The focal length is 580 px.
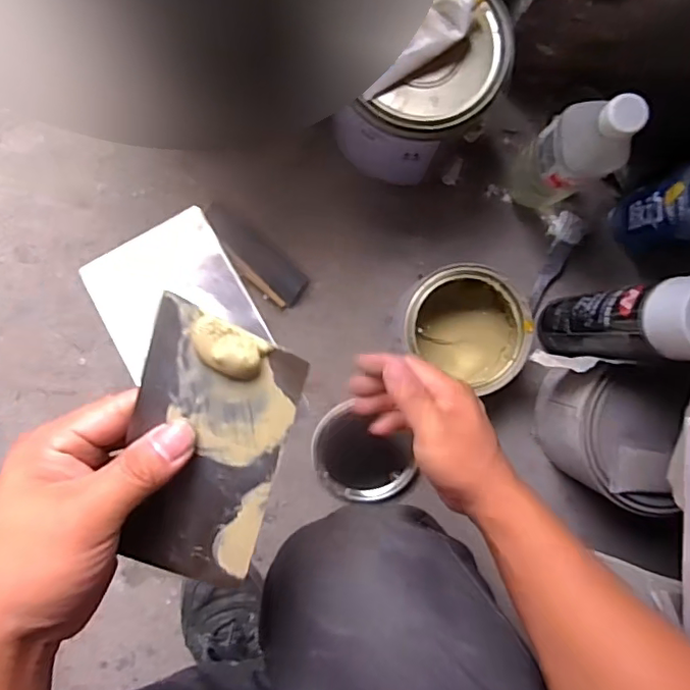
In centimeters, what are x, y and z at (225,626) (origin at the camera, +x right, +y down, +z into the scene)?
(-12.8, 30.3, 61.6)

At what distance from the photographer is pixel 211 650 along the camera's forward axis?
1.986ft

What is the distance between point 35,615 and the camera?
0.230 m

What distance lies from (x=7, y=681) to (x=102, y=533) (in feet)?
0.228

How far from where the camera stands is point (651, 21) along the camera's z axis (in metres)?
0.541

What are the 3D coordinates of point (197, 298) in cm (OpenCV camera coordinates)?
(-8.2, -2.6, 32.1)

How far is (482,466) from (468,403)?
0.044 m

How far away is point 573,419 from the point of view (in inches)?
22.48

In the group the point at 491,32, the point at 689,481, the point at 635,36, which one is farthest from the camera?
the point at 635,36

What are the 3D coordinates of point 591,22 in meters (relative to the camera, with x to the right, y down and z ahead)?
(0.238, -0.311, 0.558)

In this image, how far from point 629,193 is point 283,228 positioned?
1.302 ft

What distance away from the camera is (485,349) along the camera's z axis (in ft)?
2.161

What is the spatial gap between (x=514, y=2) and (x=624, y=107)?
0.198 metres

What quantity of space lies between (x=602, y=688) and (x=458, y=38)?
488mm

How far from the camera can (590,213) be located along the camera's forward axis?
2.268 feet

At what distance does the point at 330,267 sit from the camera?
661 millimetres

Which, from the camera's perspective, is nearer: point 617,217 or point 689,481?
point 689,481

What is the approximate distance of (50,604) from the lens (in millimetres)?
230

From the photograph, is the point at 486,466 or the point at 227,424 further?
the point at 486,466

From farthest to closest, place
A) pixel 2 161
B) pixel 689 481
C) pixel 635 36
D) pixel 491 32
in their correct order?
pixel 2 161 → pixel 635 36 → pixel 491 32 → pixel 689 481

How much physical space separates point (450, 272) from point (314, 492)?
29.3 centimetres

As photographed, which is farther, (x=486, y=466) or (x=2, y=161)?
(x=2, y=161)

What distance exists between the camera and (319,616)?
372 millimetres
